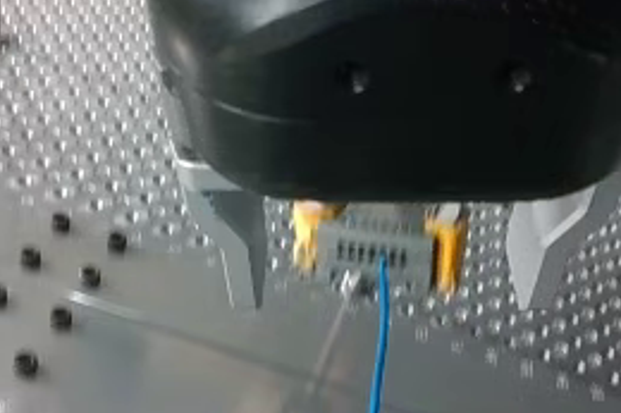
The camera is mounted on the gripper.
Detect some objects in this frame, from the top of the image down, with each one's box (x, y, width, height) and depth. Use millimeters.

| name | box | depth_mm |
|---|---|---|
| small black cap | [50, 212, 22, 22] | 371 |
| small black cap | [107, 232, 22, 21] | 372 |
| small black cap | [21, 246, 22, 24] | 347 |
| small black cap | [81, 265, 22, 24] | 354 |
| small black cap | [50, 306, 24, 26] | 325 |
| small black cap | [14, 351, 27, 29] | 303 |

